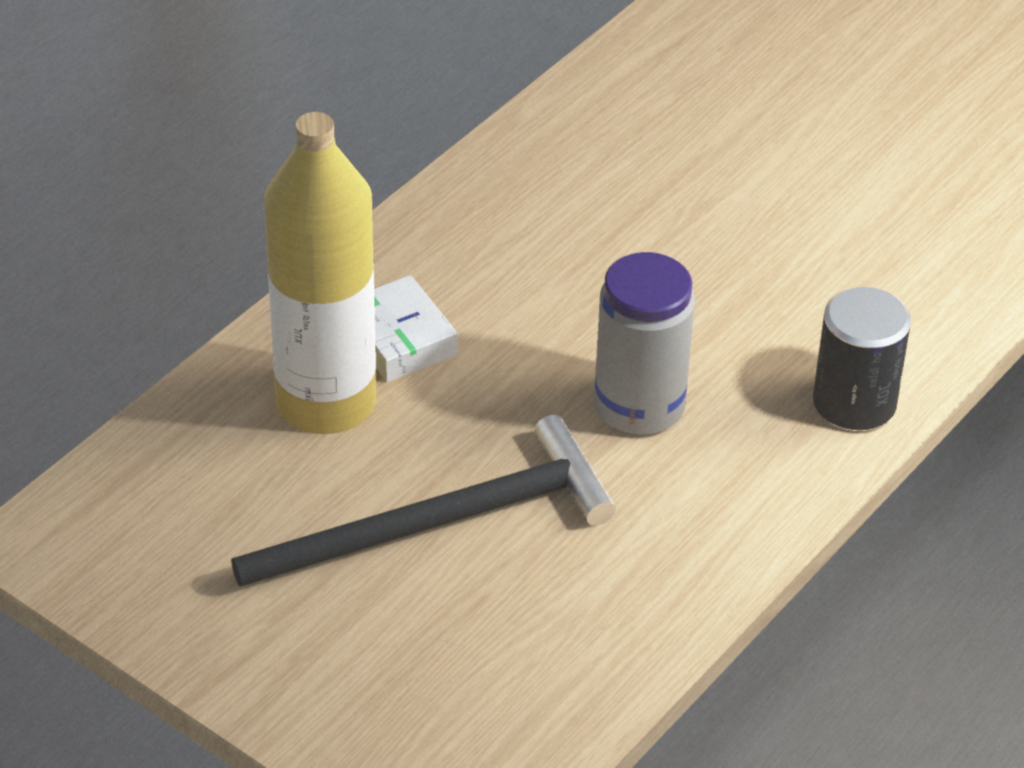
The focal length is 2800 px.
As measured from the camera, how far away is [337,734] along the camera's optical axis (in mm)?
2191

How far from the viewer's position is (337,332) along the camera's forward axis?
7.663 feet

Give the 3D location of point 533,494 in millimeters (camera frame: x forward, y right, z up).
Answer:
(2357, 18, -93)

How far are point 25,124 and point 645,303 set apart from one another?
5.734 ft

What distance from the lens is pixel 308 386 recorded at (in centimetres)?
238.0

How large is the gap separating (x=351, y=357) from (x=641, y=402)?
25.0 centimetres

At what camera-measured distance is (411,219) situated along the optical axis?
2617 mm

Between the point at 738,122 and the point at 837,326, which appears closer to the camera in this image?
the point at 837,326

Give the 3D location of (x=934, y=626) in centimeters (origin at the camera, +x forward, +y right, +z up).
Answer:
(325.6, 49.1, -28.2)

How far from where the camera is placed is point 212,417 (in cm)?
243.1

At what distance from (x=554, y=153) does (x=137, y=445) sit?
21.04 inches

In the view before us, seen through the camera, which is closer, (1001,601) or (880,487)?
(880,487)

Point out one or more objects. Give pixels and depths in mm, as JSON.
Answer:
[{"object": "jar", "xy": [644, 343], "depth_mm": 2340}, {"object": "hammer", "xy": [444, 509], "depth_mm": 2330}]

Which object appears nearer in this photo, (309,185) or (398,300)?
(309,185)

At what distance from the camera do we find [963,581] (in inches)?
130.13

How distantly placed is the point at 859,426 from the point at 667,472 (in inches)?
6.88

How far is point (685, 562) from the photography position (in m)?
2.323

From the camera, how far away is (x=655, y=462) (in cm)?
240.3
